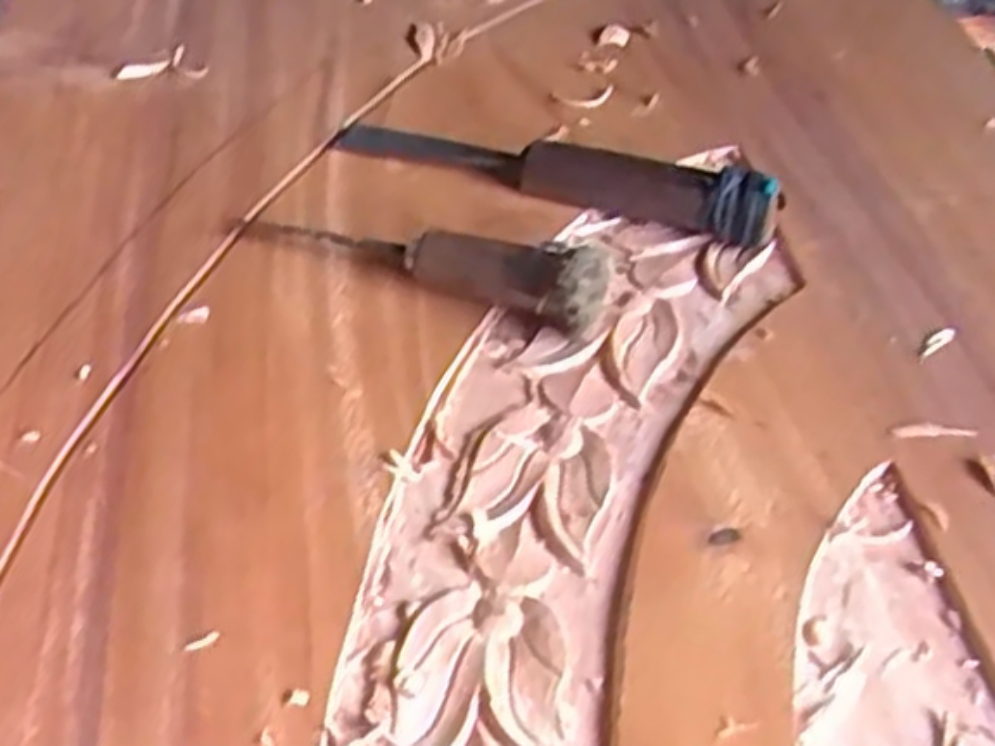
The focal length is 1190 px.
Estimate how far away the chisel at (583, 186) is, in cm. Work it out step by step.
Edges: (347, 129), (775, 214)
Actual span ≈ 21.6 cm
Span in the image = sqrt((775 - 347)^2 + (214 - 129)^2) = 436 px
Distance = focal length * actual span / span in the image = 1190 * 21.6 / 436 = 59.0 cm
